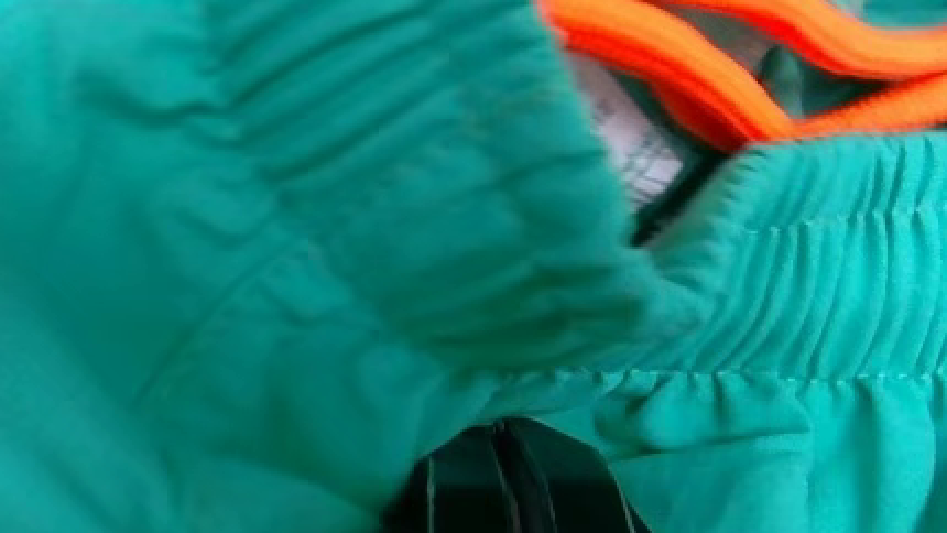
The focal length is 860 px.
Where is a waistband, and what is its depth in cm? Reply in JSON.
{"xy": [890, 267], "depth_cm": 9.6}
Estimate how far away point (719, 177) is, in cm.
9.0
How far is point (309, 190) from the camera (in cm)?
7.3
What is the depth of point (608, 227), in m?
0.072
